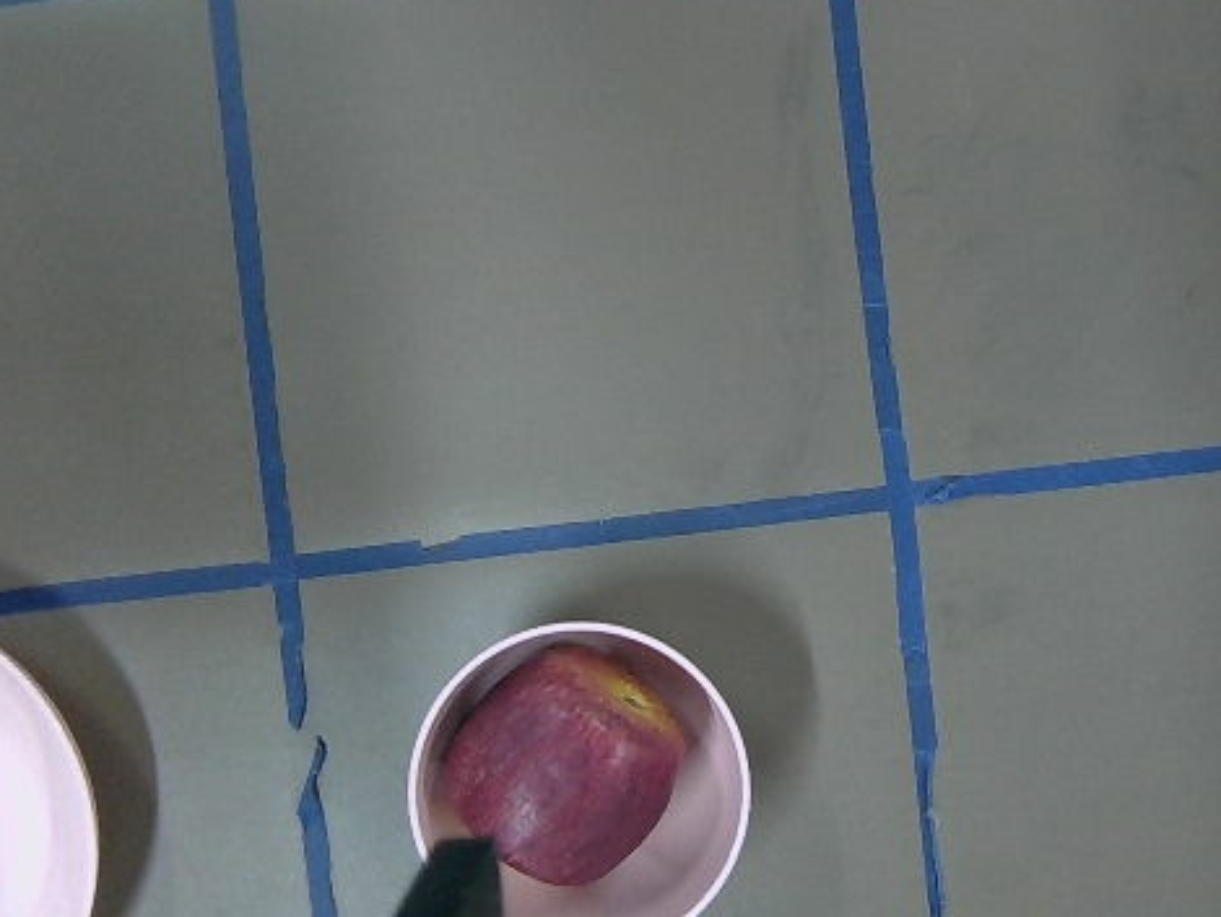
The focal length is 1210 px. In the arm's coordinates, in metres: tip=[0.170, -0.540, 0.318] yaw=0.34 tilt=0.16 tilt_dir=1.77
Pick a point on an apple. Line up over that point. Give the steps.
Apple: pixel (562, 767)
Where the gripper would land: (794, 611)
Offset right in the picture ≈ -0.081 m
Offset up in the picture ≈ -0.044 m
Picture right, in the arm's axes = (cos(yaw), sin(yaw)) = (cos(0.34), sin(0.34)) = (0.943, 0.333)
Picture up, in the arm's axes = (-sin(yaw), cos(yaw)) = (-0.333, 0.943)
Move = offset right × picture right + offset up × picture up = -0.081 × (0.943, 0.333) + (-0.044) × (-0.333, 0.943) = (-0.062, -0.068) m
Target = tip + move = (0.170, -0.540) + (-0.062, -0.068) = (0.108, -0.608) m
Length of the move = √((-0.062)² + (-0.068)²) = 0.092 m
Lined up already (within 0.02 m)? 0.092 ≥ 0.02, so no
